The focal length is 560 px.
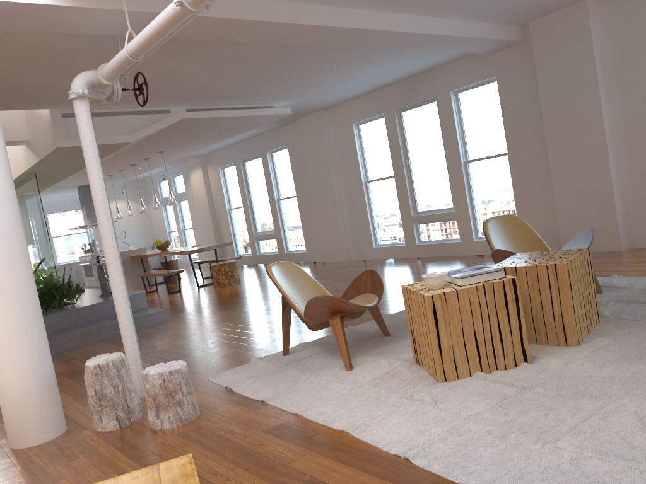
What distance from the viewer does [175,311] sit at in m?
7.73

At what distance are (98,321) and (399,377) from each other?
15.8 ft

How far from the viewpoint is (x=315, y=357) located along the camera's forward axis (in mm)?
4139

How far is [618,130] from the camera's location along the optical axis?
6.21m

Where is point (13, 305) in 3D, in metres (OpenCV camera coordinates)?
(-1.83, 0.38, 3.30)

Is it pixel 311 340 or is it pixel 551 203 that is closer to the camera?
pixel 311 340

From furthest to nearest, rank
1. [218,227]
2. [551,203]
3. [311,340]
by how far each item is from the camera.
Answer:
[218,227] > [551,203] > [311,340]

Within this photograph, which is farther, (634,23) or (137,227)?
(137,227)

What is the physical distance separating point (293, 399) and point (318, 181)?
23.5ft

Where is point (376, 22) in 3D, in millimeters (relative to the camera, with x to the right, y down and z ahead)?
(499, -2057, 5233)

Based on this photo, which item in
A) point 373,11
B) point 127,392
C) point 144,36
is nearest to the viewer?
point 144,36

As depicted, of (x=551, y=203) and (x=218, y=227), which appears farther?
(x=218, y=227)

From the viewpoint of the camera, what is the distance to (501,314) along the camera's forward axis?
3179 mm

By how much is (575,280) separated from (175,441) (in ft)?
8.31

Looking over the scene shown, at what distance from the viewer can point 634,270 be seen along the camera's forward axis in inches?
204

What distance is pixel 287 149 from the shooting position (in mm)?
11139

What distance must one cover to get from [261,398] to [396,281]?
3.76 meters

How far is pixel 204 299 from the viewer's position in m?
8.43

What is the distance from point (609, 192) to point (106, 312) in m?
6.20

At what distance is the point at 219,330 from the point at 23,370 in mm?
2610

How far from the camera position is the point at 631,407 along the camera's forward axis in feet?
8.05

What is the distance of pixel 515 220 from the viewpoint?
16.4 ft

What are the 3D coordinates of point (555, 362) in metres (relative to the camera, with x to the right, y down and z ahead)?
(1.30, 0.67, 3.13)
